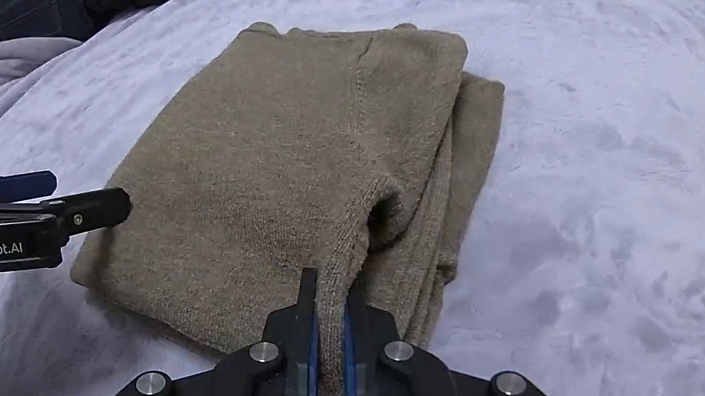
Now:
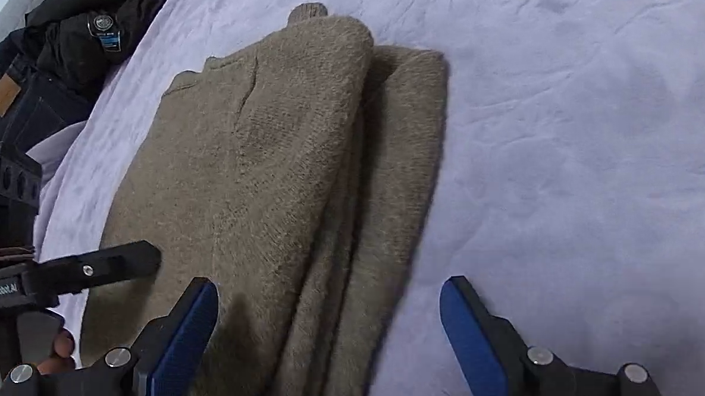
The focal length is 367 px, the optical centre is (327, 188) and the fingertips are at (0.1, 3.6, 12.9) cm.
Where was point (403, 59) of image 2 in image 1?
[477, 80]
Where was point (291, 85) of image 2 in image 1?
[410, 55]
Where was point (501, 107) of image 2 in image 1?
[534, 121]
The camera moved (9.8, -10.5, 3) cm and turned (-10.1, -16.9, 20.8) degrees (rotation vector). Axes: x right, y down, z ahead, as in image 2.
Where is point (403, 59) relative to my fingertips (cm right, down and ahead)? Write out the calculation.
In image 1: (477, 80)
Lens distortion: too large to triangulate
Estimated depth ~ 15.4 cm
Right of the camera ~ 3.4 cm
Down from the camera ~ -5.7 cm
From the fingertips = (right, down, depth) - fingertips = (3.4, -5.7, 15.4) - (0.1, 3.6, 12.9) = (3.3, -9.3, 2.5) cm
Is that point where the fingertips would close? no
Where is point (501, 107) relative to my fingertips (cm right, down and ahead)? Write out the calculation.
In image 1: (534, 121)
Lens distortion: too large to triangulate
Estimated depth ~ 12.4 cm
Right of the camera ~ 6.5 cm
Down from the camera ~ -3.0 cm
From the fingertips = (right, down, depth) - fingertips = (6.5, -3.0, 12.4) - (0.1, 3.6, 12.9) = (6.4, -6.6, -0.5) cm
Is that point where the fingertips would close? no
